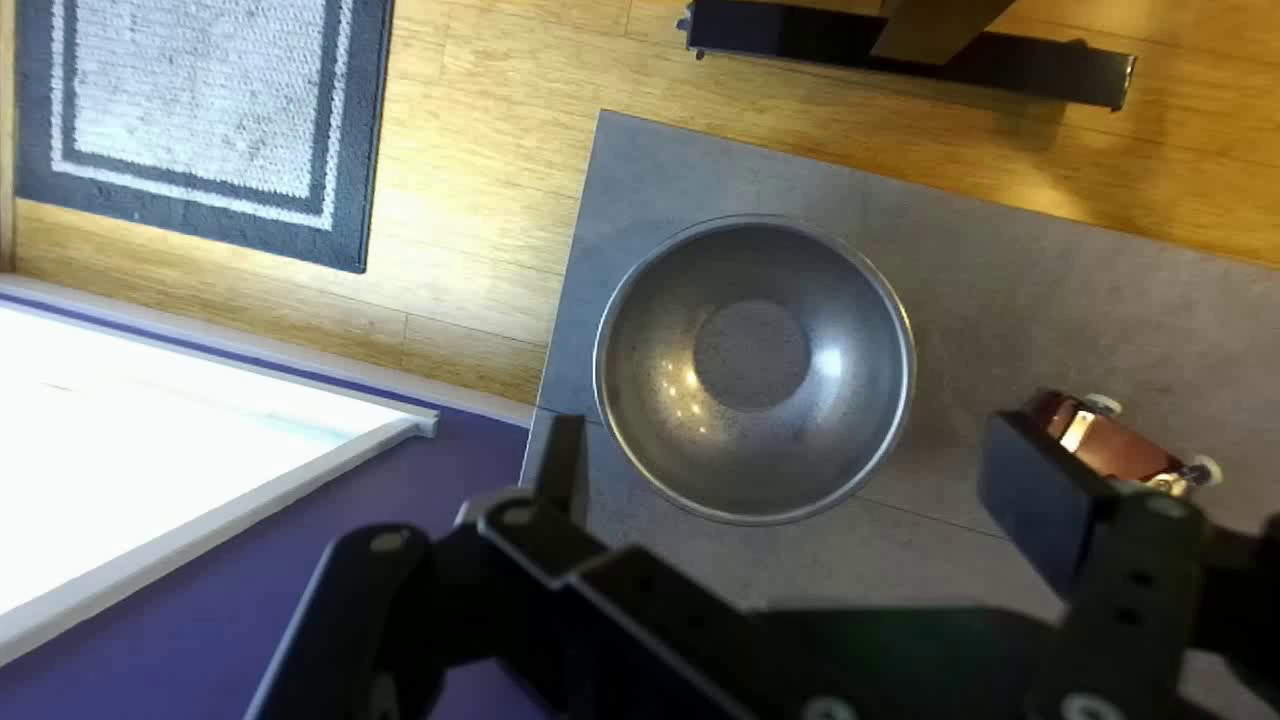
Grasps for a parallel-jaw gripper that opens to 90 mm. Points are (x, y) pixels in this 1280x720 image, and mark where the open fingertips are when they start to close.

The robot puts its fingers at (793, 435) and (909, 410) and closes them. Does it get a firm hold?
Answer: No

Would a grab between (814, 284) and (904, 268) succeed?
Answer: No

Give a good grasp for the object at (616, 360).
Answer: [[811, 374], [922, 392]]

